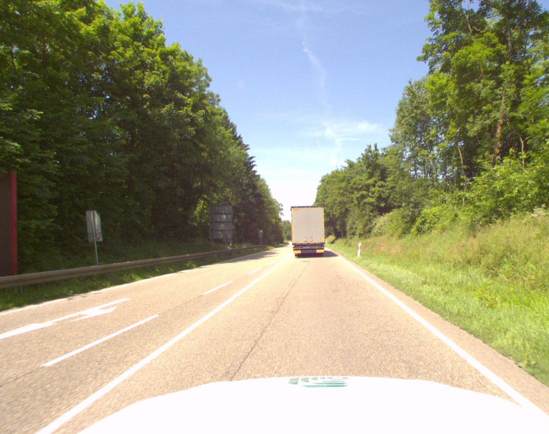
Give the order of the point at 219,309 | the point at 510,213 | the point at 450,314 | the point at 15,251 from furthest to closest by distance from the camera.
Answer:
the point at 15,251
the point at 510,213
the point at 219,309
the point at 450,314

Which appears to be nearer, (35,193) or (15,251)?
(15,251)

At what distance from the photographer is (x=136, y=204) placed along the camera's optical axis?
25.1m

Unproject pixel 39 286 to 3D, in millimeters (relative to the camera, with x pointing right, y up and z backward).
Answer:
(-8142, -2465, -13970)

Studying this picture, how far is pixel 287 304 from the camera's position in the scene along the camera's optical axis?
8728 millimetres

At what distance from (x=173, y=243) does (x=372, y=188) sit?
26887 millimetres

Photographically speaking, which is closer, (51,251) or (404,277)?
(404,277)

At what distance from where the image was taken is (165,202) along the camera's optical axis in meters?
31.0

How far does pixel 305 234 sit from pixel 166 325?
21.4 m

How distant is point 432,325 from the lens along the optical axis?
592 centimetres

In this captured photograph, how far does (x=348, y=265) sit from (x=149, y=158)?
1739 cm

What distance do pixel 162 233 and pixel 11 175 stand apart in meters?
18.5

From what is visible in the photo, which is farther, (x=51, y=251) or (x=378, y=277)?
(x=51, y=251)

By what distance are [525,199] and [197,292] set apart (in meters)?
11.9

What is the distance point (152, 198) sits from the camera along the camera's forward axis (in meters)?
26.6

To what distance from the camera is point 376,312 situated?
725cm

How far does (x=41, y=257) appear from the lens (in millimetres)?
15714

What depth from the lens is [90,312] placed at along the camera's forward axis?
8.77 meters

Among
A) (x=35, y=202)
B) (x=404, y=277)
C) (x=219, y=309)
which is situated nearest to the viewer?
(x=219, y=309)

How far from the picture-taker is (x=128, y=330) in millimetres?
6585

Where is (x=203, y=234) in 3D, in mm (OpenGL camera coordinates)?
(-7850, -2019, -43705)

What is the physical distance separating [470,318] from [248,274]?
1127cm

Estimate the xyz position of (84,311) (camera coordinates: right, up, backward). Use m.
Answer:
(-4.25, -2.14, -8.91)
